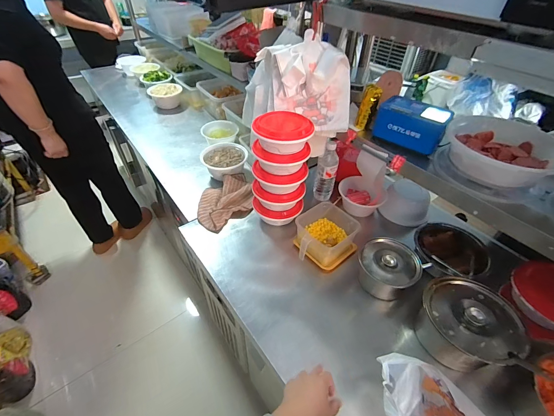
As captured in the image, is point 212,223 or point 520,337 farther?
point 212,223

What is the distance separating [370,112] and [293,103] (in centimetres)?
23.1

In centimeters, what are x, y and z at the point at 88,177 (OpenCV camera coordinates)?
(-113.1, -18.2, 166.1)

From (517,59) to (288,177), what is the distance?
543mm

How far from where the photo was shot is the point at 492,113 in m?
2.070

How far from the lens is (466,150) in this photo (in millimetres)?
619

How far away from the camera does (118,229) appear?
76.48 inches

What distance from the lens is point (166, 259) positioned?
191.8 cm

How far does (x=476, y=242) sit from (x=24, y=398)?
1.996 metres

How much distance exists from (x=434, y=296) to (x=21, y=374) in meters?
1.727

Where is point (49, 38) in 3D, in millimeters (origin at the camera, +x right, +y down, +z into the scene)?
(-911, -676, 1107)

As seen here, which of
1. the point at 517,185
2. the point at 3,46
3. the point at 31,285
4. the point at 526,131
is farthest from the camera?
the point at 31,285

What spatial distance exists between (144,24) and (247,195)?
6.416 feet

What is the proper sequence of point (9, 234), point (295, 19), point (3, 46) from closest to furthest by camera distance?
point (295, 19) → point (3, 46) → point (9, 234)

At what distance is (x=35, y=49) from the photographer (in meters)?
1.039

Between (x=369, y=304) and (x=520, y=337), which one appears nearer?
(x=520, y=337)

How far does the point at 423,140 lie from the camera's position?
72.1 centimetres

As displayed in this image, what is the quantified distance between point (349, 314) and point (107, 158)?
1613 mm

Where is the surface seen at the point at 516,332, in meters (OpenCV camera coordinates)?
(0.504, 0.263, 0.585)

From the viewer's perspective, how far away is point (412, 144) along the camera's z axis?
742mm

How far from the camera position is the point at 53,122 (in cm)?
114.5

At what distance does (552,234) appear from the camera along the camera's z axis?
531mm
